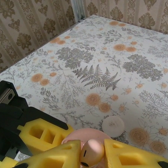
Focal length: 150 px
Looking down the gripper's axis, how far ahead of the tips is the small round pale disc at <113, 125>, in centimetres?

18.8 centimetres

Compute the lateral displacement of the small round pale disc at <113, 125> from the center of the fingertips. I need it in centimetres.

Right by 5.1 centimetres

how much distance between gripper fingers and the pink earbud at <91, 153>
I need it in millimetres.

13 millimetres

